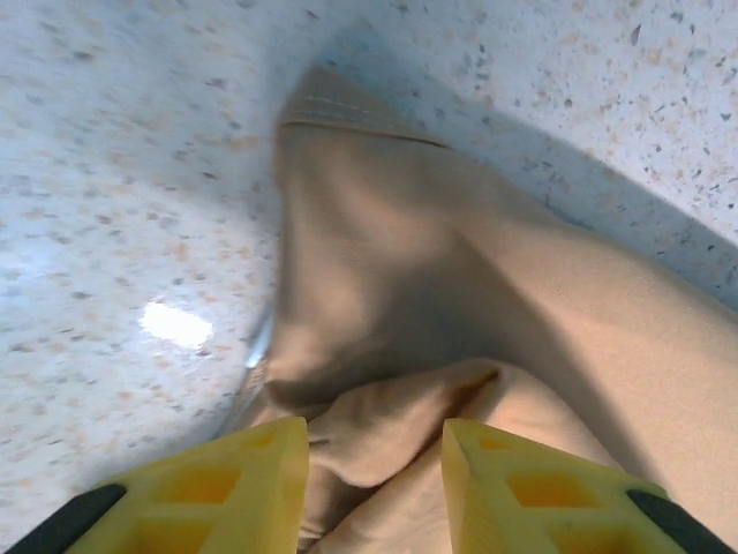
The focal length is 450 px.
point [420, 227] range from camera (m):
0.12
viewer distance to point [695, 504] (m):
0.17
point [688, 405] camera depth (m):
0.15
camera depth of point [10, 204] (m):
0.11
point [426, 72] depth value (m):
0.11
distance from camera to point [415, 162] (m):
0.11
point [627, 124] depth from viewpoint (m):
0.12
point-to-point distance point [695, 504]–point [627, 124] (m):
0.14
